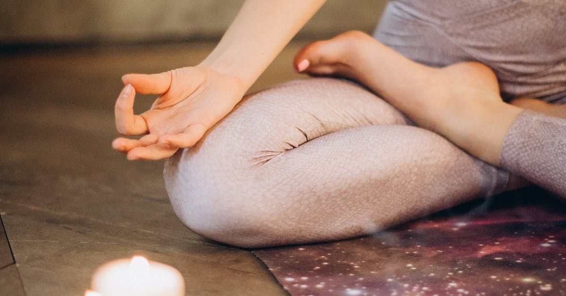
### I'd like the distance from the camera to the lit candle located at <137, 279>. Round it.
0.79m

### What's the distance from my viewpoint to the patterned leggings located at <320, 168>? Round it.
0.91m

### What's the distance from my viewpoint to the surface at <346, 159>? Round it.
0.92m

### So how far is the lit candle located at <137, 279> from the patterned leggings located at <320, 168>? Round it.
0.22m

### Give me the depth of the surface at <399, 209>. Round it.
0.96m

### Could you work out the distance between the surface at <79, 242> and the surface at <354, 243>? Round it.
0.28m

